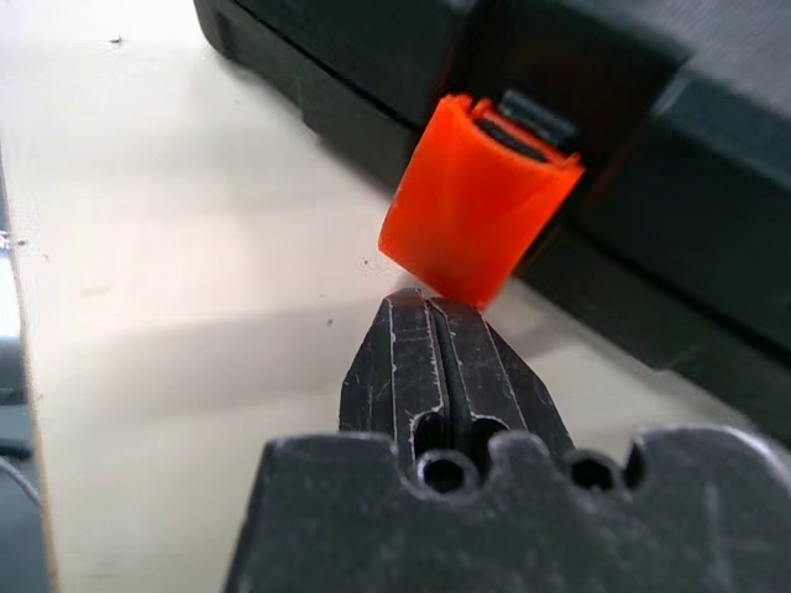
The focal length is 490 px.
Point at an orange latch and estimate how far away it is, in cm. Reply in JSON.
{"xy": [476, 204], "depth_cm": 8.3}
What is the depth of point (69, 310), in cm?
10.3
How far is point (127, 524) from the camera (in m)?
0.09
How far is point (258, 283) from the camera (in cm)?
11.3
